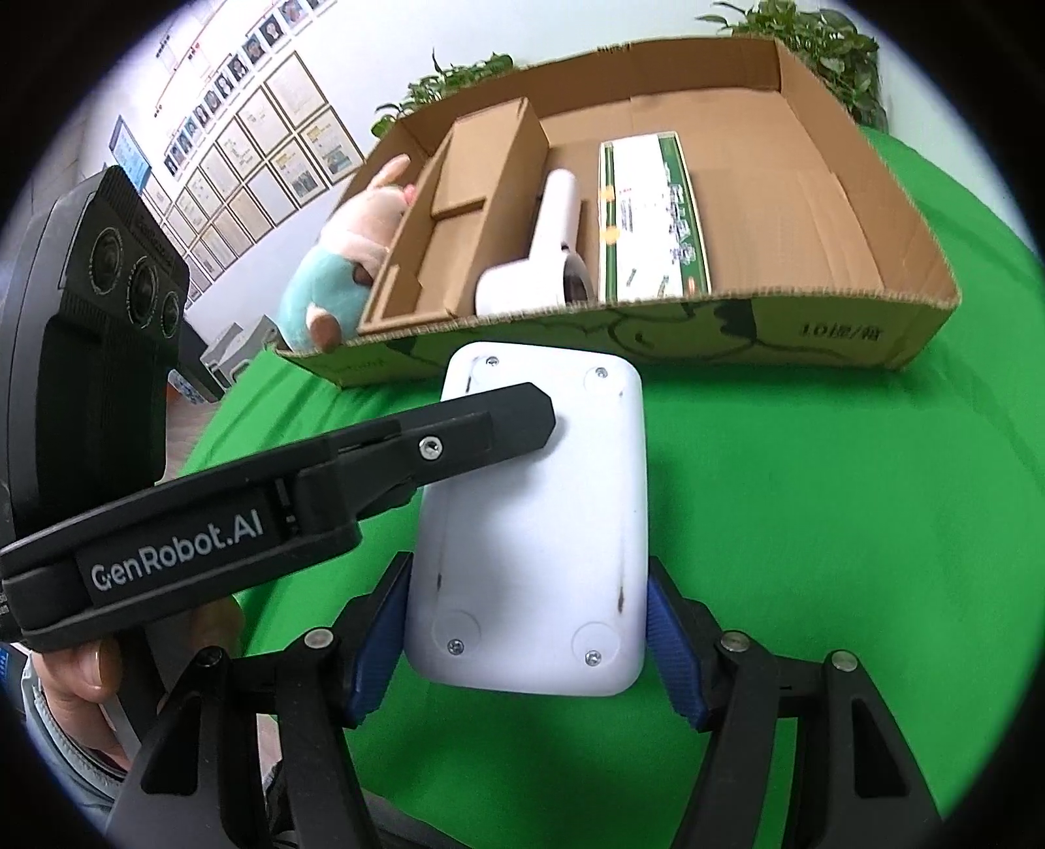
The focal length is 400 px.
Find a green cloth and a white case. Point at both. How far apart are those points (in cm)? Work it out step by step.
Green cloth: pixel (868, 514), depth ≈ 12.8 cm
White case: pixel (528, 582), depth ≈ 10.5 cm
Difference in the image plane ≈ 15.2 cm
Depth difference = 12.8 − 10.5 = 2.3 cm
Straight-line distance = √(difference in the image plane² + depth difference²) = √(15.2² + 2.3²) = 15.4 cm
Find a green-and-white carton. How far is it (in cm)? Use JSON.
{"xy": [651, 245], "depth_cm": 20.0}
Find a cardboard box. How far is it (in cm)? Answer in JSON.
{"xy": [825, 266], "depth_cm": 18.1}
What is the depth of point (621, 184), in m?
0.221
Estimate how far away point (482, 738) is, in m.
0.141
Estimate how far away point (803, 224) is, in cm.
19.4
